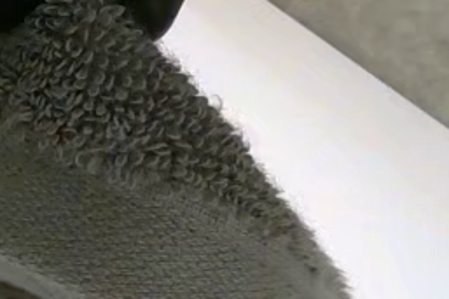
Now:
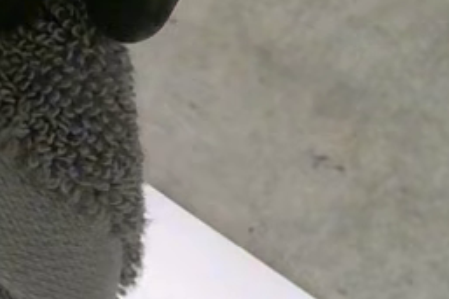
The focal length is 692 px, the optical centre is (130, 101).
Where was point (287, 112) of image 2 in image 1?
out of view
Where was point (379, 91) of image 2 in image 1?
out of view
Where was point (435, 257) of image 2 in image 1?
out of view
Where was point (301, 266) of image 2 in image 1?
out of view
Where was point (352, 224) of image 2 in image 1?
out of view
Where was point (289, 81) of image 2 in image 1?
out of view
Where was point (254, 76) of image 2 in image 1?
out of view
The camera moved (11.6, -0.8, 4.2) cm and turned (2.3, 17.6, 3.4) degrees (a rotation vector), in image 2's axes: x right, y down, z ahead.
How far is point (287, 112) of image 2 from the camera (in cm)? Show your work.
Same point in image 1: out of view, so can't triangulate
Estimated depth ≈ 59.7 cm
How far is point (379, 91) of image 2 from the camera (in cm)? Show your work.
Same point in image 1: out of view, so can't triangulate
Estimated depth ≈ 57.2 cm
